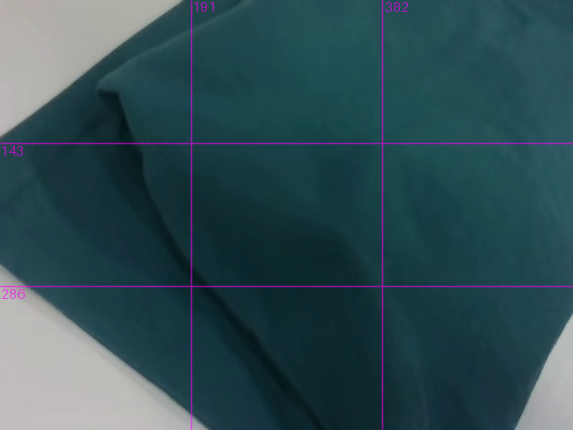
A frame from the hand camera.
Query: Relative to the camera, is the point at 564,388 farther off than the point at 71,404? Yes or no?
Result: Yes.
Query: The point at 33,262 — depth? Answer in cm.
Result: About 22.1 cm.
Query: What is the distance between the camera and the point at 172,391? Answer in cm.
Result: About 21.1 cm.
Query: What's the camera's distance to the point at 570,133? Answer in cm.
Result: About 30.6 cm.
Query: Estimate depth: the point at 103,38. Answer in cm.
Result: About 27.1 cm.
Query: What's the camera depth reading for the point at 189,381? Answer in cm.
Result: About 21.3 cm.
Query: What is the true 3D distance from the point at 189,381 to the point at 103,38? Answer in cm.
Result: About 17.1 cm.
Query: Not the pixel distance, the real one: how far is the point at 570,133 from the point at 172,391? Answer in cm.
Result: About 25.1 cm.
